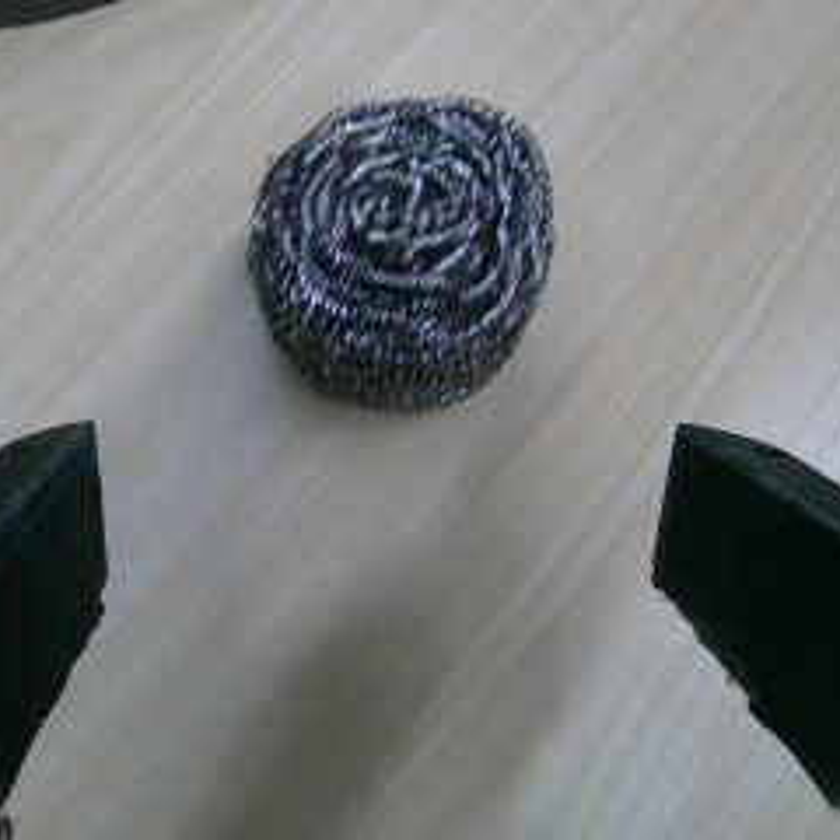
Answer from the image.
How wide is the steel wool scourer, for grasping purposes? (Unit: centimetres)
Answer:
About 5.6 centimeters across.
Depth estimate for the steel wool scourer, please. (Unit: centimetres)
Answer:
13.0 centimeters, roughly.
